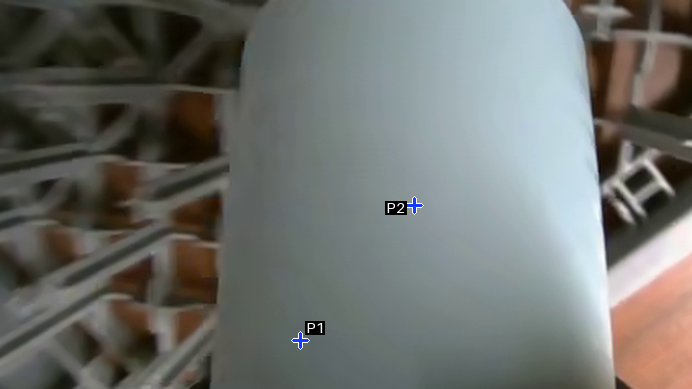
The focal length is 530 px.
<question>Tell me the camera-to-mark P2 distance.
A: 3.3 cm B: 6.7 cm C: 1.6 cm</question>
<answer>B</answer>
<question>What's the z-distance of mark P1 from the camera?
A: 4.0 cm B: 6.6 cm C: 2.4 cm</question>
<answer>B</answer>
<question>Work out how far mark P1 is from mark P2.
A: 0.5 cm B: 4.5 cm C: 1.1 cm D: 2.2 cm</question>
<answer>D</answer>
